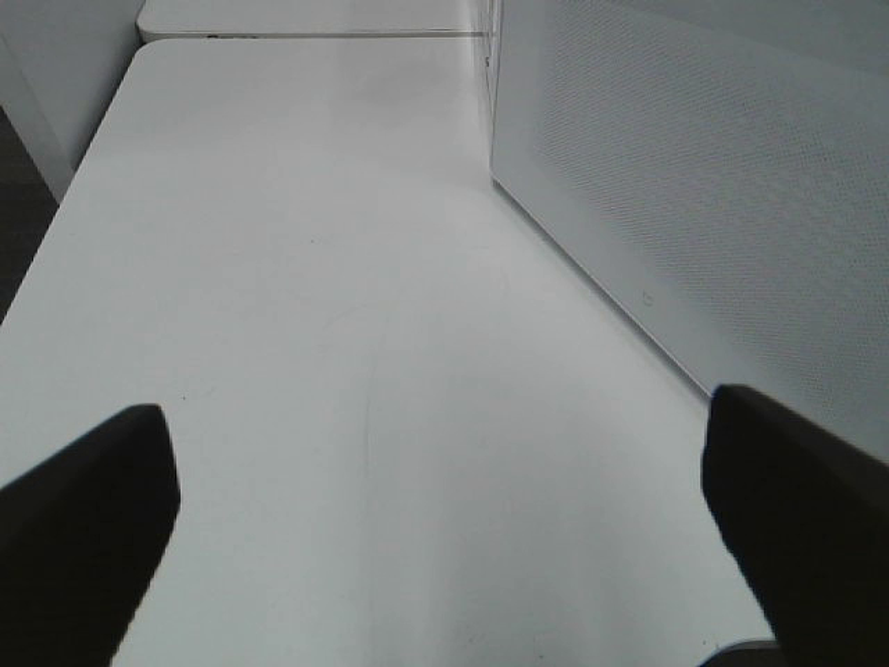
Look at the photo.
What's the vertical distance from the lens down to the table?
around 0.362 metres

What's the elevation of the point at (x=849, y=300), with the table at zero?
around 0.134 metres

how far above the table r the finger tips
around 0.249 metres

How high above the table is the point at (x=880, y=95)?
around 0.217 metres

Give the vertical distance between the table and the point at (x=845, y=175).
around 0.182 metres

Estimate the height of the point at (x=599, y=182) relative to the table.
around 0.086 metres

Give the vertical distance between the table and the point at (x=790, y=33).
around 0.220 metres

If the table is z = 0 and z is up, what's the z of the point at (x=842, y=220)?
around 0.164 metres

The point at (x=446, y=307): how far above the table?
around 0.000 metres

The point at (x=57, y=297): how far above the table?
around 0.000 metres

